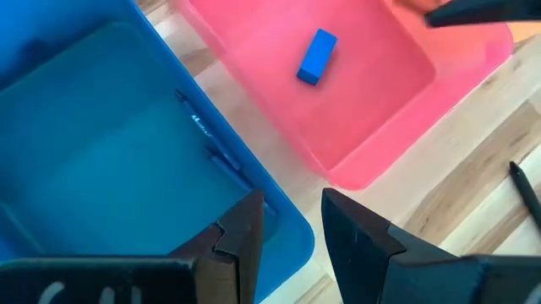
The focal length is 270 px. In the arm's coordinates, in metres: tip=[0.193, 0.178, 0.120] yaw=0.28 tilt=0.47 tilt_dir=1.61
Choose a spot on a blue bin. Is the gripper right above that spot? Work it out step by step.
Blue bin: pixel (115, 187)
Going straight down, the gripper lands at: (276, 195)
Offset right in the image: about -0.128 m
Offset up in the image: about 0.004 m
Image right, in the arm's axes = (cos(yaw), sin(yaw)) = (cos(0.28), sin(0.28)) = (0.961, 0.276)
Image up, in the arm's axes = (-sin(yaw), cos(yaw)) = (-0.276, 0.961)
Move = offset right * image right + offset up * image up = -0.128 * (0.961, 0.276) + 0.004 * (-0.276, 0.961) = (-0.124, -0.031) m
Target = tip + move = (0.193, 0.178) + (-0.124, -0.031) = (0.069, 0.147) m
Distance to move = sqrt((-0.124)^2 + (-0.031)^2) = 0.128 m
Lined up (within 0.02 m)? 0.128 >= 0.02, so no
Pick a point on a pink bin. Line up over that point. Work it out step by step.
Pink bin: pixel (407, 67)
Going straight down, the gripper lands at: (276, 195)
Offset right in the image: about 0.139 m
Offset up in the image: about 0.119 m
Image right, in the arm's axes = (cos(yaw), sin(yaw)) = (cos(0.28), sin(0.28)) = (0.961, 0.276)
Image up, in the arm's axes = (-sin(yaw), cos(yaw)) = (-0.276, 0.961)
Move = offset right * image right + offset up * image up = 0.139 * (0.961, 0.276) + 0.119 * (-0.276, 0.961) = (0.101, 0.153) m
Target = tip + move = (0.193, 0.178) + (0.101, 0.153) = (0.294, 0.331) m
Distance to move = sqrt(0.101^2 + 0.153^2) = 0.183 m
Already lined up (within 0.02 m)? 0.183 >= 0.02, so no
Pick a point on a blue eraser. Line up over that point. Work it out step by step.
Blue eraser: pixel (319, 50)
Going straight down, the gripper lands at: (276, 195)
Offset right in the image: about 0.047 m
Offset up in the image: about 0.127 m
Image right, in the arm's axes = (cos(yaw), sin(yaw)) = (cos(0.28), sin(0.28)) = (0.961, 0.276)
Image up, in the arm's axes = (-sin(yaw), cos(yaw)) = (-0.276, 0.961)
Move = offset right * image right + offset up * image up = 0.047 * (0.961, 0.276) + 0.127 * (-0.276, 0.961) = (0.010, 0.135) m
Target = tip + move = (0.193, 0.178) + (0.010, 0.135) = (0.203, 0.313) m
Distance to move = sqrt(0.010^2 + 0.135^2) = 0.135 m
Already lined up (within 0.02 m)? 0.135 >= 0.02, so no
